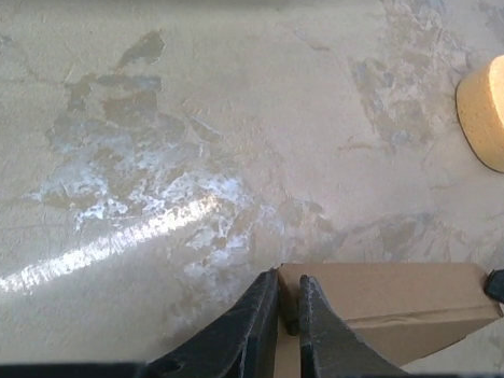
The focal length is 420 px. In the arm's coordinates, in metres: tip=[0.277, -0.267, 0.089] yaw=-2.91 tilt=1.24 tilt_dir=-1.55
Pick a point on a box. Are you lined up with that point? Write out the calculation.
Box: at (391, 293)
Going straight down, the gripper lands at: (288, 284)
Offset right in the image ≈ 0.051 m
Offset up in the image ≈ 0.001 m
Image right, in the arm's axes = (cos(yaw), sin(yaw)) = (cos(-2.91), sin(-2.91)) = (-0.973, -0.230)
Image up, in the arm's axes = (-sin(yaw), cos(yaw)) = (0.230, -0.973)
Move = offset right × image right + offset up × image up = 0.051 × (-0.973, -0.230) + 0.001 × (0.230, -0.973) = (-0.049, -0.013) m
Target = tip + move = (0.277, -0.267) + (-0.049, -0.013) = (0.228, -0.280) m
Distance to move = √((-0.049)² + (-0.013)²) = 0.051 m
Lined up (within 0.02 m)? 0.051 ≥ 0.02, so no
